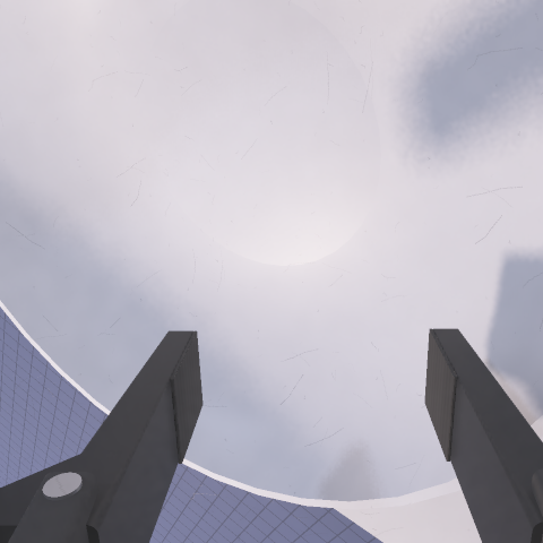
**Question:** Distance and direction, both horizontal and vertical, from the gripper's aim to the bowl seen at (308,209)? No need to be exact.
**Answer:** 1 millimeter to the left / 27 millimeters up.

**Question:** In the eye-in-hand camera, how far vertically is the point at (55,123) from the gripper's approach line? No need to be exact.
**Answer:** 50 millimeters up.

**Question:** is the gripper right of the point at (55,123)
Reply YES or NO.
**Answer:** YES.

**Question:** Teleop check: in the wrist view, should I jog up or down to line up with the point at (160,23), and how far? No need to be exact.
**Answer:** 79 millimeters up.

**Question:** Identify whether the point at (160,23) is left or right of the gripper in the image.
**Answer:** Left.

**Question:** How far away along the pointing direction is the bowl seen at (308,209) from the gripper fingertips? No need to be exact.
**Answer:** 46 millimeters.

